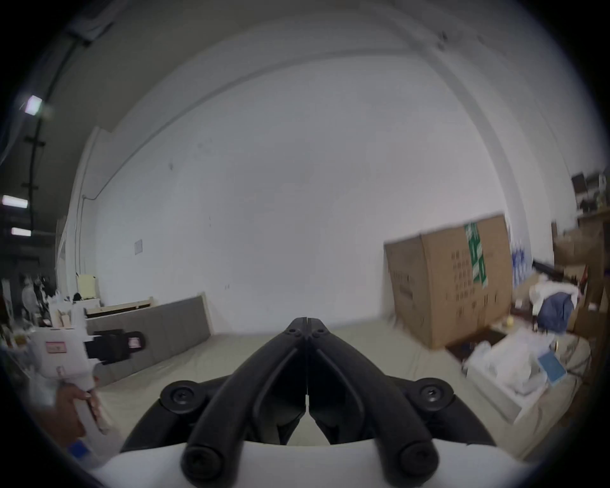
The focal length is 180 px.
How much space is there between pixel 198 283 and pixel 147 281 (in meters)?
0.913

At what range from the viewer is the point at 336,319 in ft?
3.984

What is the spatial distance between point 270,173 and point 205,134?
1.044m

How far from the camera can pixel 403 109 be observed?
46.38 inches

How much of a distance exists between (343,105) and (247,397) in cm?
182.9

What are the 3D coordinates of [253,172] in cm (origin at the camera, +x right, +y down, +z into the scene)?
(-43.2, -60.8, 140.4)

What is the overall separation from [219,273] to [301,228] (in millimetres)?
786

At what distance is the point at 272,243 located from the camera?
4.388ft

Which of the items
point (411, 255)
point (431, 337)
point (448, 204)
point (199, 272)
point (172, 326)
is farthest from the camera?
point (199, 272)

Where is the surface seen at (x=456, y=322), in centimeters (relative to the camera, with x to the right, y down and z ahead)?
(63.3, 32.8, 53.1)

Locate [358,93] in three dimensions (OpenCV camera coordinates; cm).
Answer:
(50.8, -141.5, 126.0)

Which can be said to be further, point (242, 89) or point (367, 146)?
point (242, 89)

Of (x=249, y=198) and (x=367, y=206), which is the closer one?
(x=367, y=206)

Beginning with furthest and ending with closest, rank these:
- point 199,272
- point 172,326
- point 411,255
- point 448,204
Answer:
point 199,272 → point 448,204 → point 172,326 → point 411,255

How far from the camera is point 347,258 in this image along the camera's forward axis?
1.237m

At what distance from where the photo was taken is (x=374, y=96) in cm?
123.1

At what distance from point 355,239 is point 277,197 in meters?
0.662

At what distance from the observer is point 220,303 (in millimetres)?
1383

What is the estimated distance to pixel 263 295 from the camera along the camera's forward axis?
132.1 cm

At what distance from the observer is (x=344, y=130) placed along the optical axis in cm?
127.7

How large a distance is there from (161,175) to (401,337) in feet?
9.012

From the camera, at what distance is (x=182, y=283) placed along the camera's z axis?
1.471 metres

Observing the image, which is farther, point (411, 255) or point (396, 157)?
point (396, 157)
